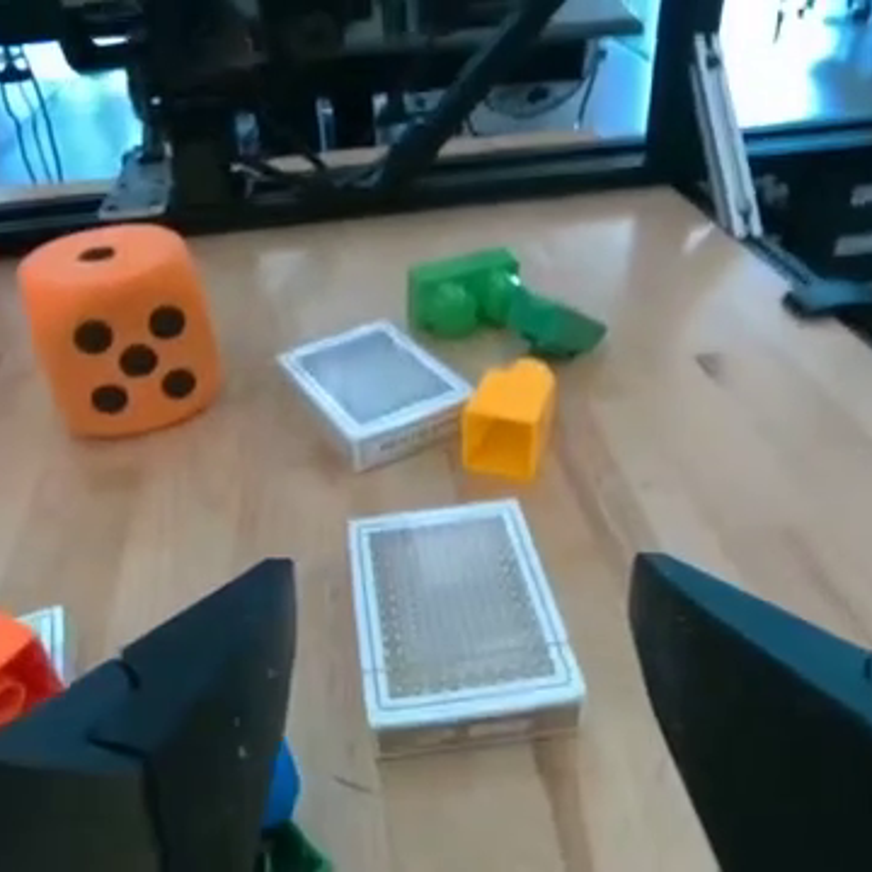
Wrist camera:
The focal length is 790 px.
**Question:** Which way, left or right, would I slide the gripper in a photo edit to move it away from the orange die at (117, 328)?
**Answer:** right

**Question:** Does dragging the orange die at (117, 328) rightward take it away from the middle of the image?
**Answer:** no

